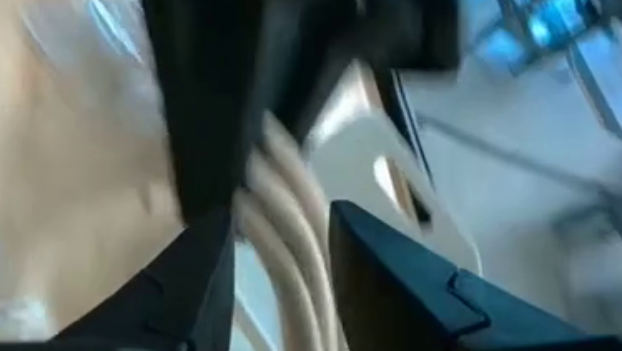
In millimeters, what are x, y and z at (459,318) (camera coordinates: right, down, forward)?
(17, 16, 66)

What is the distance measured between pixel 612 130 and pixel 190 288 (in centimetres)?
448.9

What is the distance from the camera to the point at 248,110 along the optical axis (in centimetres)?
12.0

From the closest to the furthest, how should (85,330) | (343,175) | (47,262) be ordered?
(85,330) < (47,262) < (343,175)

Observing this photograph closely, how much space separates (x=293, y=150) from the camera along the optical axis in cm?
12.9

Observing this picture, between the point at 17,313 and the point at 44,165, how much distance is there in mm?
80

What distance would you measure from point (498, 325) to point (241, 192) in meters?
0.07

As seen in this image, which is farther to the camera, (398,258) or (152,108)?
(152,108)

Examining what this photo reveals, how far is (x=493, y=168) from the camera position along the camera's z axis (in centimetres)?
279.8

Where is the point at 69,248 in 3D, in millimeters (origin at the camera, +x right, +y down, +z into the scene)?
(-125, 38, 269)

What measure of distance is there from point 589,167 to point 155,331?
3.95m

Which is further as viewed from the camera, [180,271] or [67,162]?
[67,162]

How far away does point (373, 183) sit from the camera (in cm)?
40.0

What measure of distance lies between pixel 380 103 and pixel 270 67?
0.45 metres

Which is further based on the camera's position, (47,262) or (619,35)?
(619,35)

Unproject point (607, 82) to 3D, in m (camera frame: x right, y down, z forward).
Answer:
(1.995, -0.641, 3.909)

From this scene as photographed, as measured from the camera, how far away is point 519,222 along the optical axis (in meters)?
2.73

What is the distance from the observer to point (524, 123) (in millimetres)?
3343

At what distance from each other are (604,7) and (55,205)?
12.708 feet

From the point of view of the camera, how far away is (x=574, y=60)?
3897 mm

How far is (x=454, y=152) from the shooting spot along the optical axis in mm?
2599

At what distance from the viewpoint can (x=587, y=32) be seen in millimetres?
3571

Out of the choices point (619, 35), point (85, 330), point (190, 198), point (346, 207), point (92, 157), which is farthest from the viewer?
point (619, 35)
